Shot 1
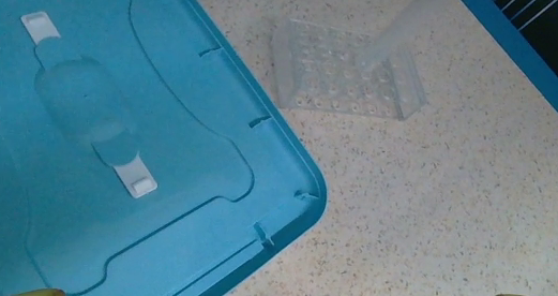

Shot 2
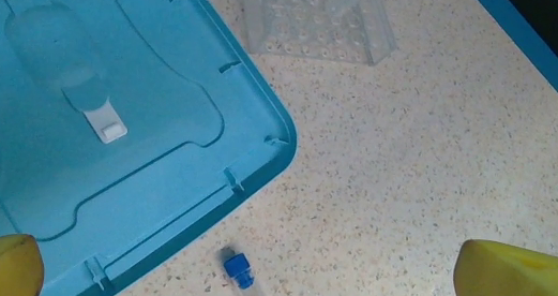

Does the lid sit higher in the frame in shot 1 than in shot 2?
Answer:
No.
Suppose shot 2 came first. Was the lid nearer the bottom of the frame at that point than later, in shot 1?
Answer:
No.
